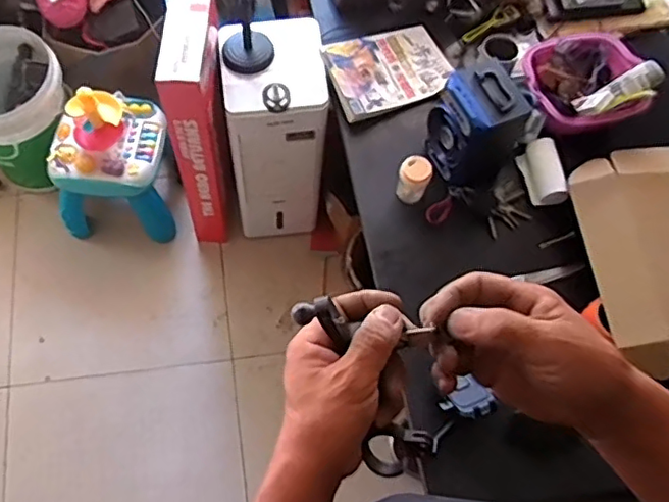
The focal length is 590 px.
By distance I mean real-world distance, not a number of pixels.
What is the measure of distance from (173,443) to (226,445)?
132mm

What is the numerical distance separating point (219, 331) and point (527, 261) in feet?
2.579

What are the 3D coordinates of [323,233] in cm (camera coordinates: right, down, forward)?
(-3.8, -4.7, 165.6)

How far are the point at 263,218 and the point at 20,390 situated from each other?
2.565 ft

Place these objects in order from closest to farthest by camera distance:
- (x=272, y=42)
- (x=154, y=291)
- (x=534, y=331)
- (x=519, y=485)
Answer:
(x=534, y=331), (x=519, y=485), (x=272, y=42), (x=154, y=291)

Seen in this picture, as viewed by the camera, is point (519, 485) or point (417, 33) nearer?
point (519, 485)

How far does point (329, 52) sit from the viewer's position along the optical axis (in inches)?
50.25

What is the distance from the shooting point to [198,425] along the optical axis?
4.625 ft

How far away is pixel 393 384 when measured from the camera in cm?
44.6

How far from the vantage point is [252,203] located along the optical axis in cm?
152.7

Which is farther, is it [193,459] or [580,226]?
[193,459]

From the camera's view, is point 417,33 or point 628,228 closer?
point 628,228

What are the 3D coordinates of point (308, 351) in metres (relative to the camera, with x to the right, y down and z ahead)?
(-0.021, 0.075, 0.433)

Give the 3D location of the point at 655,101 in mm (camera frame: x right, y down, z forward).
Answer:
(592, -276, 1228)

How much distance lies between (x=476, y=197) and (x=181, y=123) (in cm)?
60.6

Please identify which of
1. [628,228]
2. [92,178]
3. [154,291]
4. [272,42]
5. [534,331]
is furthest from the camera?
[154,291]

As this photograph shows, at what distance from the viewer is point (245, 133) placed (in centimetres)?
126.8

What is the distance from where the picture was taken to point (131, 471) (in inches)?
52.36

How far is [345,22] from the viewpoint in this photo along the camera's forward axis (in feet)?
4.594

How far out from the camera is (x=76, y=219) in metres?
1.563

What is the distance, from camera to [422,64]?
1338 millimetres

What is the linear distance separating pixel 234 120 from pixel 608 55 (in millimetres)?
756

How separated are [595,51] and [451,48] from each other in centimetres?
29.9
